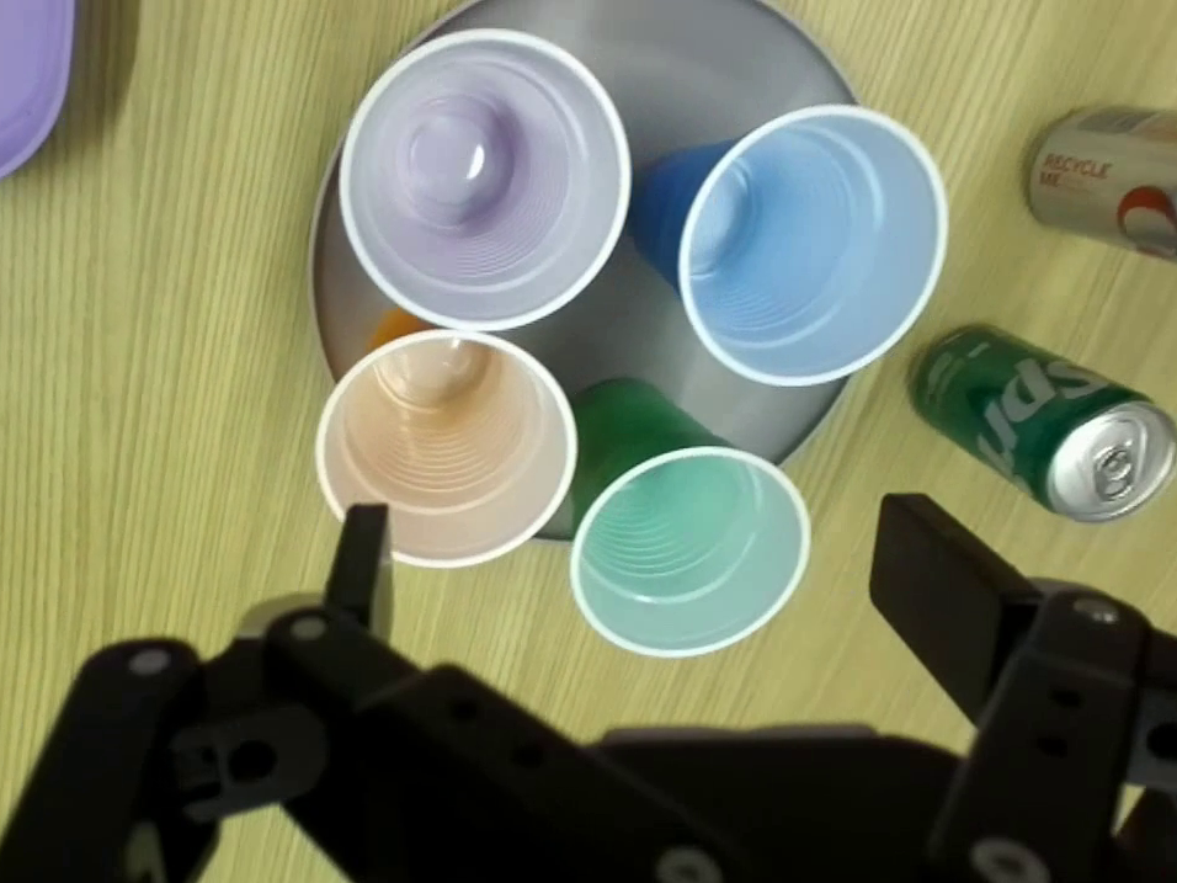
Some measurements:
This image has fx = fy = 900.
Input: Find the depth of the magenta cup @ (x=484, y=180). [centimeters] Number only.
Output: 39.7
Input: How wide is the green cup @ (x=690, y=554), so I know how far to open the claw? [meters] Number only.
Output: 0.086
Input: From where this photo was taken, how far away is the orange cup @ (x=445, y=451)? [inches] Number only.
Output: 15.6
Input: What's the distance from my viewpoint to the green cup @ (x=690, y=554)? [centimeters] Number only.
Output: 39.4
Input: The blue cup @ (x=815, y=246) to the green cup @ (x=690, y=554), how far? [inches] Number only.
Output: 5.5
